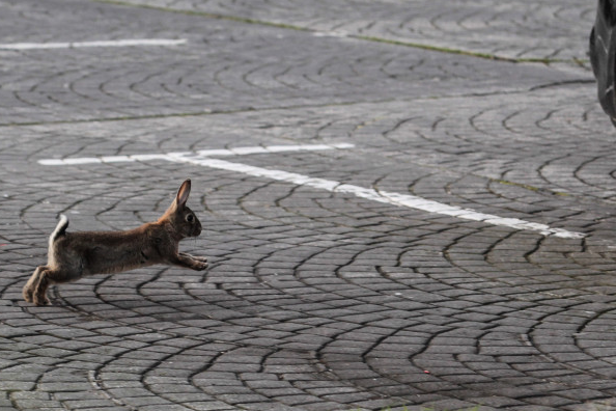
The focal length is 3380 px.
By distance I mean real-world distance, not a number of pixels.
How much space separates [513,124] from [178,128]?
171 cm

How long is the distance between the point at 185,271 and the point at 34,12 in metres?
12.0

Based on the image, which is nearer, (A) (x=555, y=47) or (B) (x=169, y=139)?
(B) (x=169, y=139)

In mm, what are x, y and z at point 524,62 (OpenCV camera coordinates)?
(1321, -871, 20637)

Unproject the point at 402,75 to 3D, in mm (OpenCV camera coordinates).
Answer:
(555, -761, 19754)

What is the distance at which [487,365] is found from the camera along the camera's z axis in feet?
31.4

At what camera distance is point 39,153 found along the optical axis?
612 inches

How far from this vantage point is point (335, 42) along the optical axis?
21.9 meters

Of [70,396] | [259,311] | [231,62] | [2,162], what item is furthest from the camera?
[231,62]

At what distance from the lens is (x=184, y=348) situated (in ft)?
32.5

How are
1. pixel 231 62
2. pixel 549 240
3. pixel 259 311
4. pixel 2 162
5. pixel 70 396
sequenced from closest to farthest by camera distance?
pixel 70 396 < pixel 259 311 < pixel 549 240 < pixel 2 162 < pixel 231 62

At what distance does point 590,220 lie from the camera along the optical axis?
13.3 metres

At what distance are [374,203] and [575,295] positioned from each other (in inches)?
107

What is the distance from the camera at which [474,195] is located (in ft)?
46.1

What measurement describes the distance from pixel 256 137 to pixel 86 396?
291 inches

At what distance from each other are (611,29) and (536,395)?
463 centimetres

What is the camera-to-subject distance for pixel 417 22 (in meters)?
23.4

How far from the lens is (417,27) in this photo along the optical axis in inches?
903

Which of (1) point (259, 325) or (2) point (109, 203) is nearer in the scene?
(1) point (259, 325)

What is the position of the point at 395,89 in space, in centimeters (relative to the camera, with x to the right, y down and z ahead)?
(49, -65, 1893)

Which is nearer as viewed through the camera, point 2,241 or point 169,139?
point 2,241

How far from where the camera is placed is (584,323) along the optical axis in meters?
10.5

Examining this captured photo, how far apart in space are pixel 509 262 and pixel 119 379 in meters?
3.01
